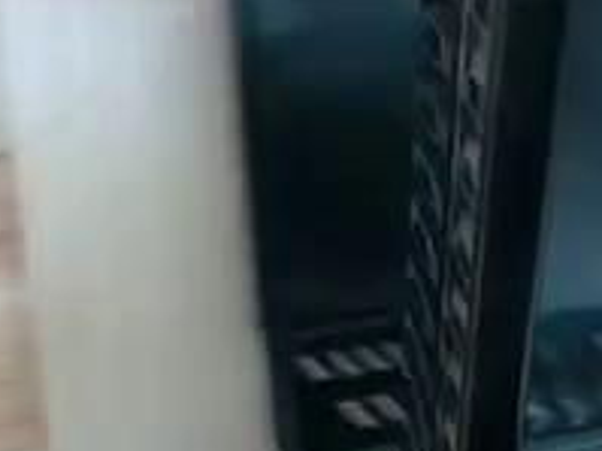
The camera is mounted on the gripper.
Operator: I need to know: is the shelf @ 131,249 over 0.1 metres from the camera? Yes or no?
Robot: Yes.
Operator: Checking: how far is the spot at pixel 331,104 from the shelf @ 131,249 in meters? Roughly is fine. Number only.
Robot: 0.06
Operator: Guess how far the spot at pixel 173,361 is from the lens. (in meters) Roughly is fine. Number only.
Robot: 0.23
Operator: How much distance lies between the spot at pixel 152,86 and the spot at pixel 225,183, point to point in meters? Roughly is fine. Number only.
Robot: 0.03
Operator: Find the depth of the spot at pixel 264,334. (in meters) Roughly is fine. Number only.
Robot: 0.24
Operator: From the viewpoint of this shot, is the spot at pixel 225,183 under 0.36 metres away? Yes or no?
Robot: Yes.
